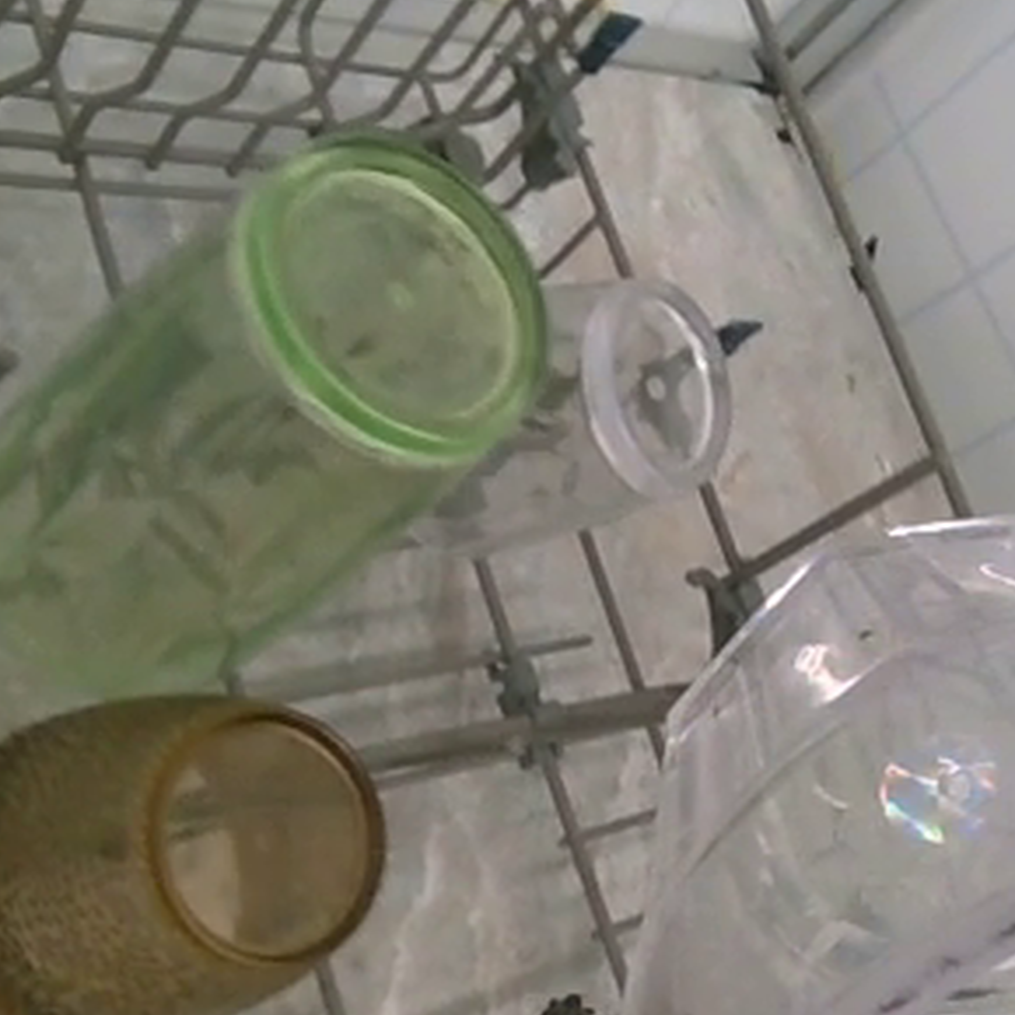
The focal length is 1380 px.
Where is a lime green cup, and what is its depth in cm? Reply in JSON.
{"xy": [334, 351], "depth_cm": 23.0}
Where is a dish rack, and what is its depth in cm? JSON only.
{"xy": [162, 82], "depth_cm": 46.2}
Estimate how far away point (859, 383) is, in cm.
64.1
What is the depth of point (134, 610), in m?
0.29
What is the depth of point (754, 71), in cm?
71.6
